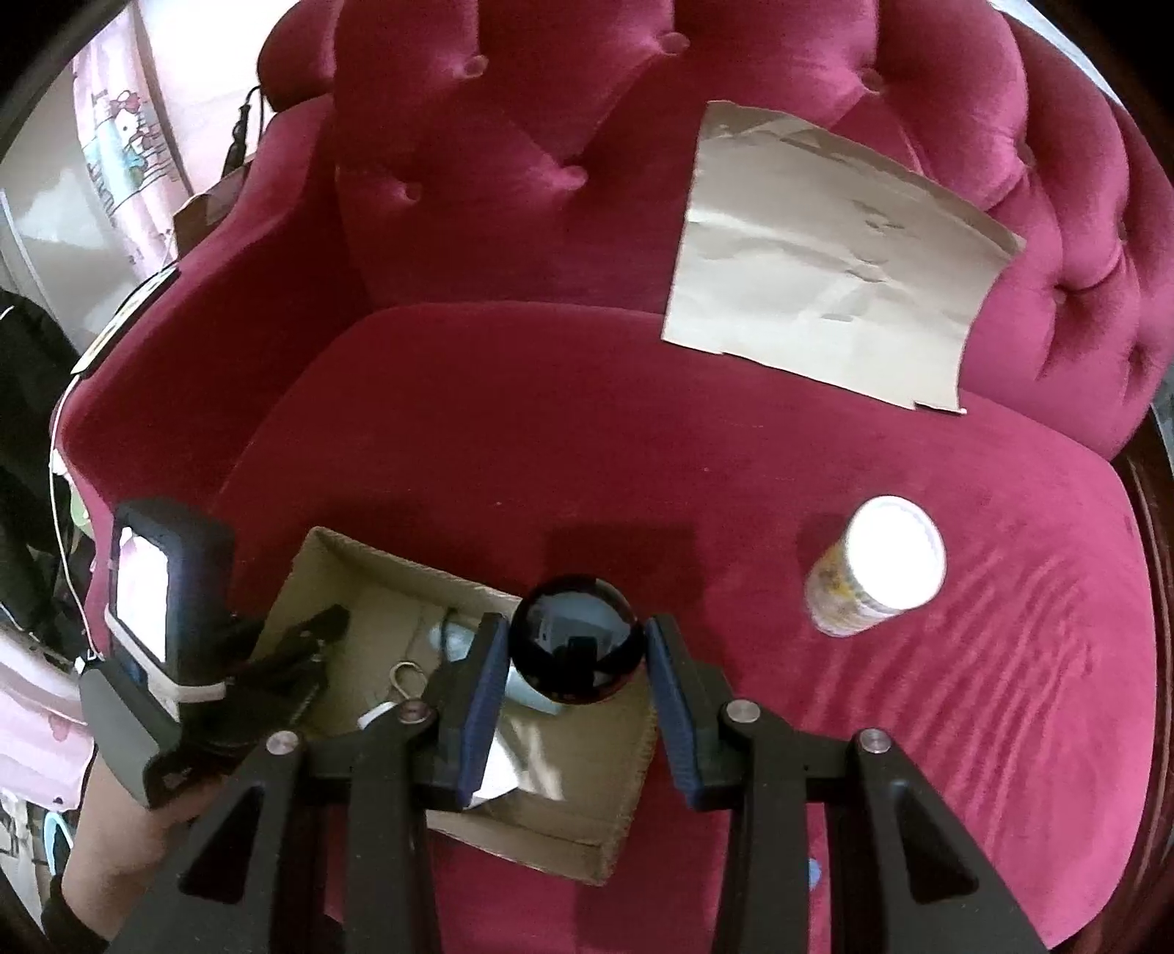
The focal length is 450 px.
Input: What gripper opening do I need for the black ball? I need it in mm. Roughly is fine.
Output: Approximately 35 mm
Input: Tell me the distance from the viewpoint to the black ball. I need it in mm. Roughly is fine.
Output: Approximately 111 mm
